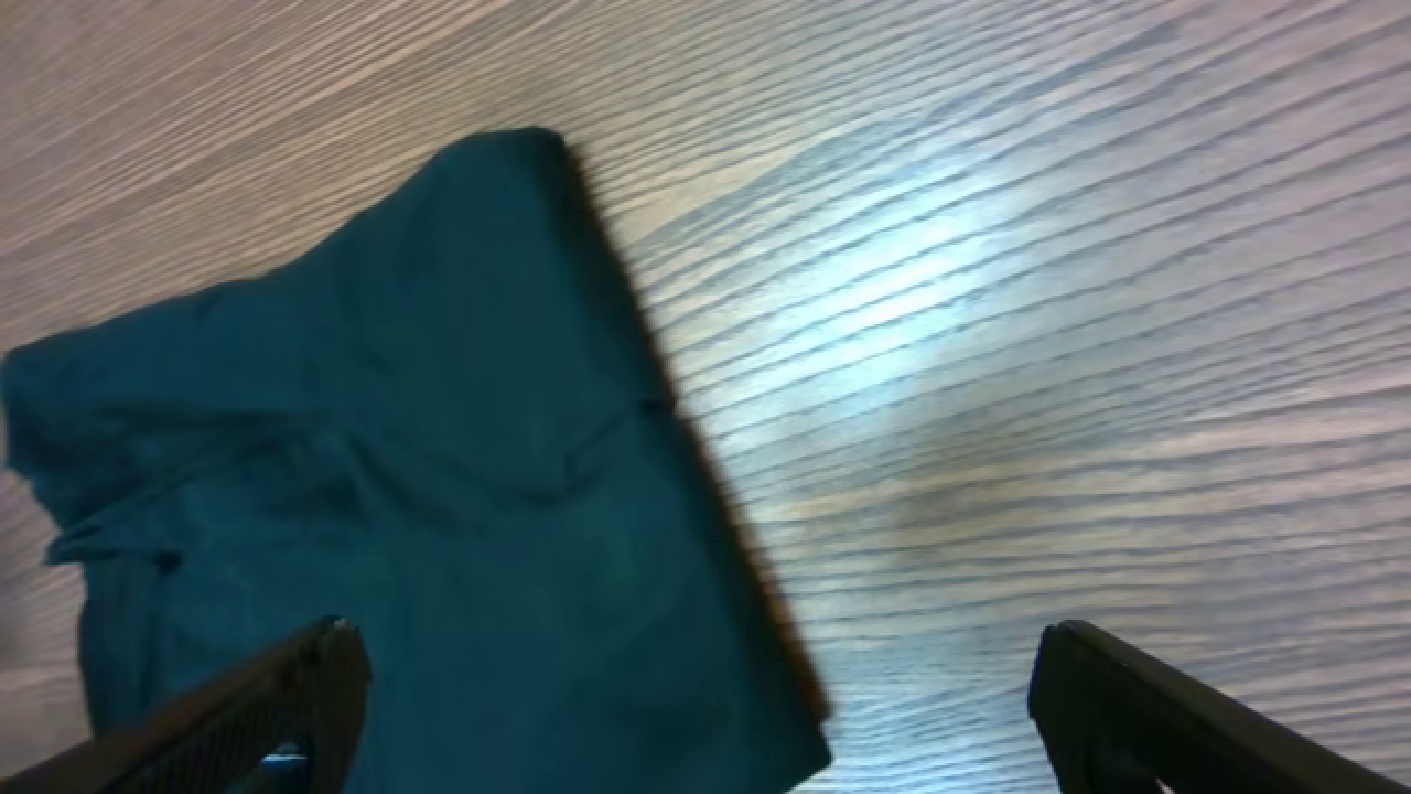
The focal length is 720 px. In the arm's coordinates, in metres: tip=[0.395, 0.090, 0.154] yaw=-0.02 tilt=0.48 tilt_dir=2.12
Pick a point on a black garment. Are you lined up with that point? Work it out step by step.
Black garment: at (364, 437)
Where the gripper would land: (826, 482)
Gap right in the image ~ -0.187 m
Gap up in the image ~ 0.010 m
Image right, in the arm's axes = (cos(yaw), sin(yaw)) = (cos(-0.02), sin(-0.02)) = (1.000, -0.020)
Image up, in the arm's axes = (-sin(yaw), cos(yaw)) = (0.020, 1.000)
Move = gap right * image right + gap up * image up = -0.187 * (1.000, -0.020) + 0.010 * (0.020, 1.000) = (-0.187, 0.014) m
Goal = tip + move = (0.395, 0.090) + (-0.187, 0.014) = (0.208, 0.104) m
Length of the move = sqrt((-0.187)**2 + 0.014**2) = 0.188 m
Lined up (within 0.02 m)? 0.188 >= 0.02, so no
